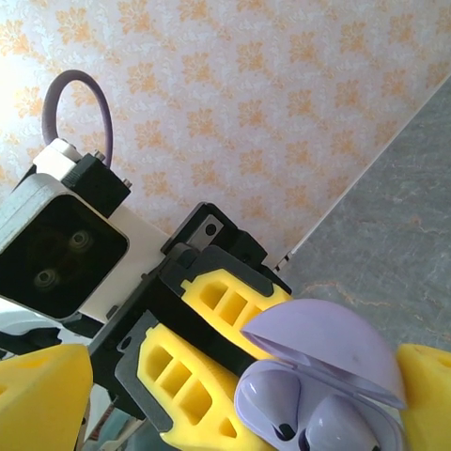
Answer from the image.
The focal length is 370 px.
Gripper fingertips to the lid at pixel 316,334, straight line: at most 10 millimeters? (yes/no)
no
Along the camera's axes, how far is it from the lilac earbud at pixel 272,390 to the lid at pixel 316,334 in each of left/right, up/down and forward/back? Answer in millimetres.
11 millimeters to the right, 16 millimeters up, 4 millimeters back
